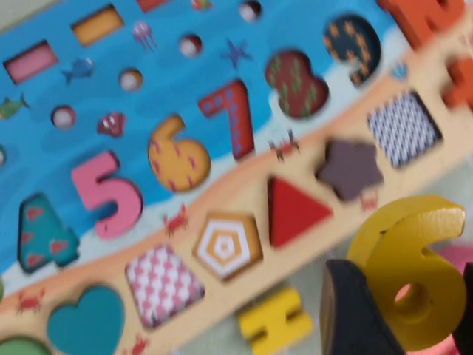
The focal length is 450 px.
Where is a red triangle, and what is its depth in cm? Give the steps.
Location: (292, 211)
Opposite edges: (270, 243), (302, 192)
Size in pixels = sqrt((302 - 270)^2 + (243 - 192)^2) = 60 px
True size ≈ 3.1 cm
Distance = focal length * true size / size in pixels = 450 * 3.1 / 60 = 23.2 cm
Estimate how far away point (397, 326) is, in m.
0.11
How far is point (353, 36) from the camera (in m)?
0.25
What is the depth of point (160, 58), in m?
0.23
